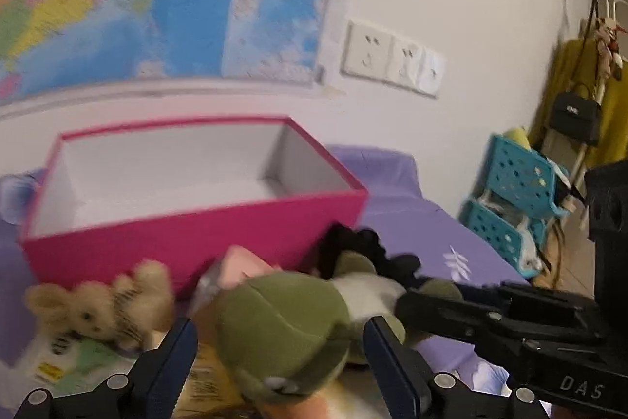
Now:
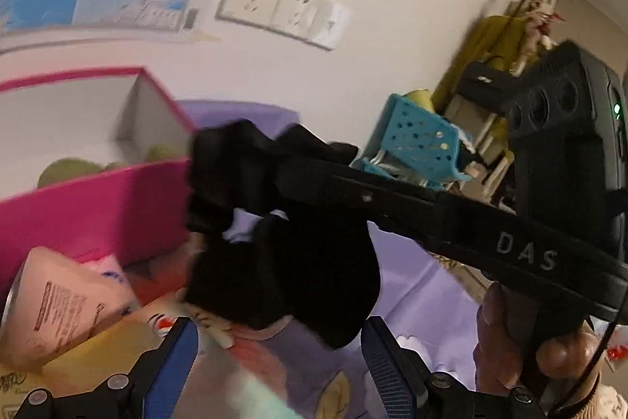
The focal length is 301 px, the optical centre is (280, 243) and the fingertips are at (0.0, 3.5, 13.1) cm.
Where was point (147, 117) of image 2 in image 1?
[296, 159]
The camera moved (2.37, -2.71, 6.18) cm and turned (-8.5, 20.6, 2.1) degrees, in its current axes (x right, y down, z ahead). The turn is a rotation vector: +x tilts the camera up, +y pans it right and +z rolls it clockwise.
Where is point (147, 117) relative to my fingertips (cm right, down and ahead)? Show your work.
Same point in image 1: (296, 159)
Lens distortion: too large to triangulate
Depth ≈ 26.3 cm
Right of the camera ≈ -13.4 cm
Down from the camera ≈ -12.7 cm
Offset = (right, down, depth) − fingertips = (-13.4, -12.7, 26.3) − (0.0, 3.5, 13.1) = (-13.4, -16.2, 13.2) cm
Between the fingers? no
